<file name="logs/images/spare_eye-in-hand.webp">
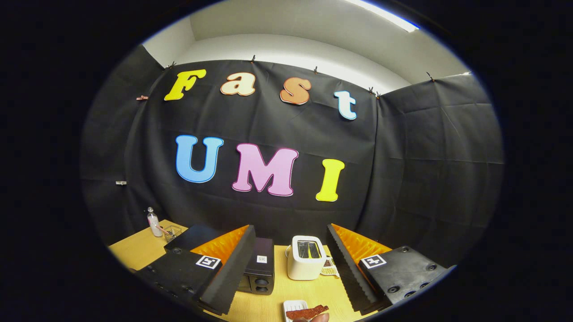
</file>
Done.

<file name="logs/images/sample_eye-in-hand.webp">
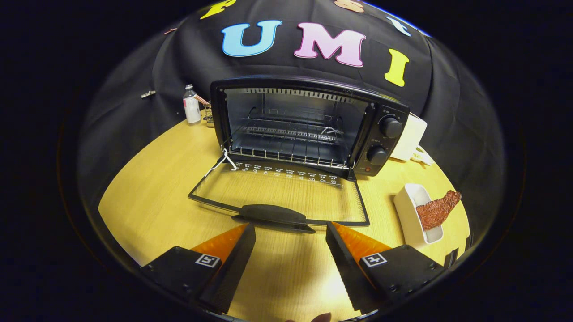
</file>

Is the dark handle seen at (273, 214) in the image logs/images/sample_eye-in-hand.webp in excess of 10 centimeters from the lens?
Yes
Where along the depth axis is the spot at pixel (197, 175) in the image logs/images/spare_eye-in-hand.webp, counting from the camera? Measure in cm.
72.7 centimeters
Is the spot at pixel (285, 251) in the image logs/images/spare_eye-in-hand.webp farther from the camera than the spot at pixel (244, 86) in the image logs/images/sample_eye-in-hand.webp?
Yes
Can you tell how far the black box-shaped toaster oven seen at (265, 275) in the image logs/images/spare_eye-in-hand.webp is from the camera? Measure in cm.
26.6 centimeters
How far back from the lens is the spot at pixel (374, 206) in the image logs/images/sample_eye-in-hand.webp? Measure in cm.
22.9 centimeters
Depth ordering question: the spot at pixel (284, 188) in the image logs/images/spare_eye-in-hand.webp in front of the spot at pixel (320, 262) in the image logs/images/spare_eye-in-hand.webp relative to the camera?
No
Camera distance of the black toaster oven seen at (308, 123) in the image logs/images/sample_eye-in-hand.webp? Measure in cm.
38.9 centimeters
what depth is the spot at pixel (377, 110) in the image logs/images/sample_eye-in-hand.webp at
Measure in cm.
18.2 centimeters
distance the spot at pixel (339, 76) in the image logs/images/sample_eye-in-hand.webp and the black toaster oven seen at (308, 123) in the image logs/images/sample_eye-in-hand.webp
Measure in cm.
46.3 centimeters
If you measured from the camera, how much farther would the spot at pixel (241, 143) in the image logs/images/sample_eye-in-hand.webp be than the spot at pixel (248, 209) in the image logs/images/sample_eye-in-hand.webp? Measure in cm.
14.2 centimeters
